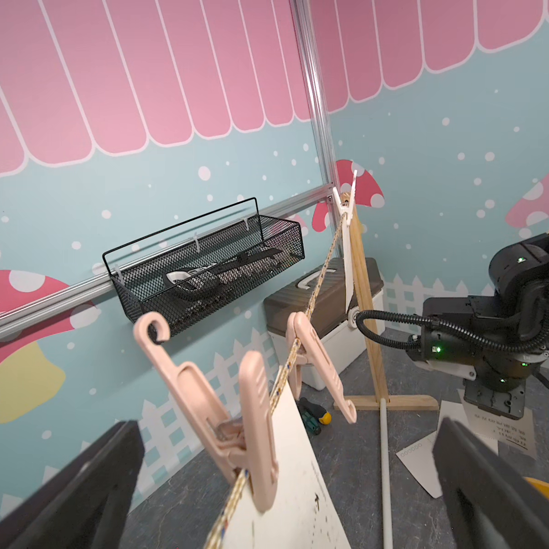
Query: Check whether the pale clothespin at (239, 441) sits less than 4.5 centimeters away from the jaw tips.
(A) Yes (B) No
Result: (A) Yes
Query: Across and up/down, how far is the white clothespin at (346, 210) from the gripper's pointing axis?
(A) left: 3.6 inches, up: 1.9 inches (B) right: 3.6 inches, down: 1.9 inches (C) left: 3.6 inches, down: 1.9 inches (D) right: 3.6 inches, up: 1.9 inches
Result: (B) right: 3.6 inches, down: 1.9 inches
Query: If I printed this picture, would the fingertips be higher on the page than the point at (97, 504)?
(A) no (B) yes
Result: (B) yes
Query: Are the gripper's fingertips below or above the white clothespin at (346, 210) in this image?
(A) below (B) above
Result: (A) below
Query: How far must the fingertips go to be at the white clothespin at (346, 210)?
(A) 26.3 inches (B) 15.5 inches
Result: (B) 15.5 inches
